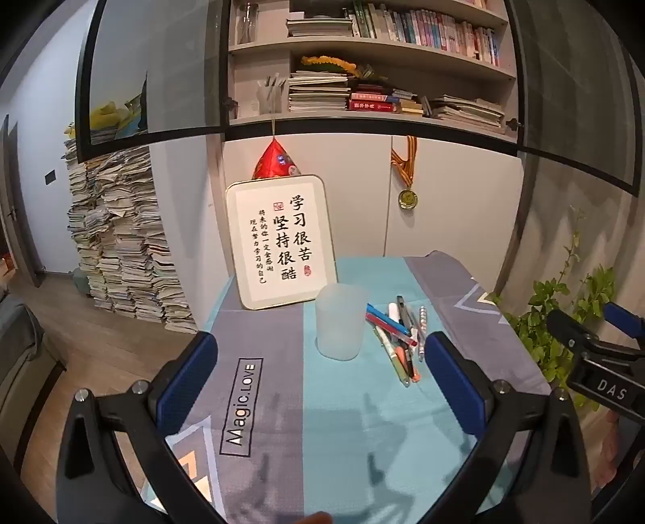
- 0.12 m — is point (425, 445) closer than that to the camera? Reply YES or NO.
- NO
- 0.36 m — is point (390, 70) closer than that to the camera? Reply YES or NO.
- NO
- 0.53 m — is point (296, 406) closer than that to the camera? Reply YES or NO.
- YES
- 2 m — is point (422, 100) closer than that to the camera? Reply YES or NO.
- YES
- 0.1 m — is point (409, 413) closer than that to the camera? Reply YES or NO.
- NO
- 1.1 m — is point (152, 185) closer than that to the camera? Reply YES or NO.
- YES
